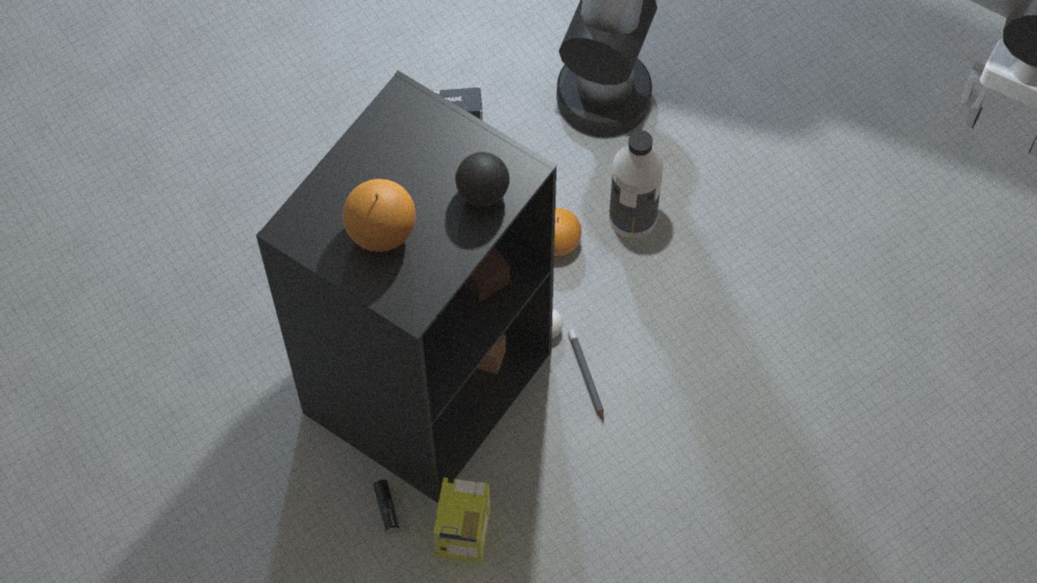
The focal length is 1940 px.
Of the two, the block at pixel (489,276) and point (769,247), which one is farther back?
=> Point (769,247) lies farther out.
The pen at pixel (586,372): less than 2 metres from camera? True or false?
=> false
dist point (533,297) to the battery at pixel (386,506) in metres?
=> The distance is about 0.31 metres.
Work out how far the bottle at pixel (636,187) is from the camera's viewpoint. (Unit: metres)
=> 2.44 metres or so.
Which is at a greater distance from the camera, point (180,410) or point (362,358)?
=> Looks like point (180,410).
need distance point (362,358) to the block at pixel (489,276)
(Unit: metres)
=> Estimated: 0.19 metres.
